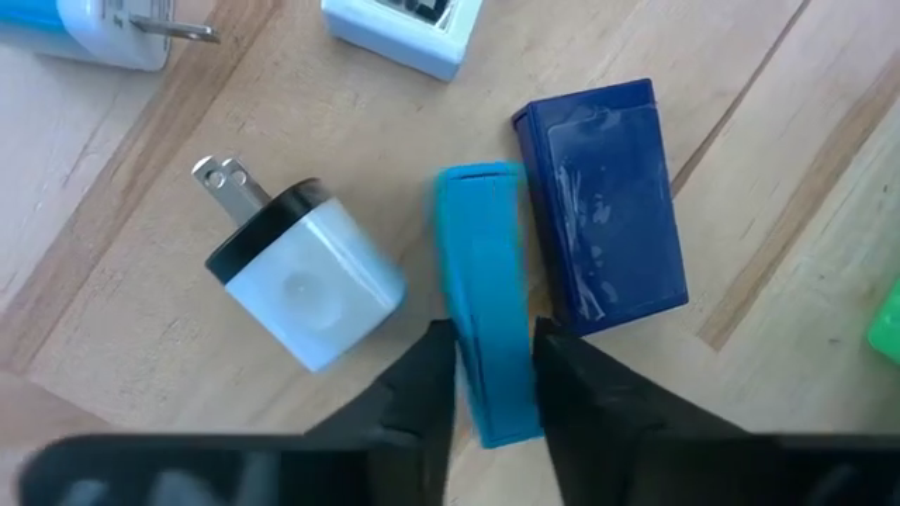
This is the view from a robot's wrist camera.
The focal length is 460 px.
Operator: What's the actual width across the dark blue block at 588,131?
Robot: about 1.4 inches
Operator: How much does the dark blue block at 588,131 measure along its longest side?
Robot: about 2.3 inches
Operator: Report the depth value at the dark blue block at 588,131.
Robot: about 4.4 inches
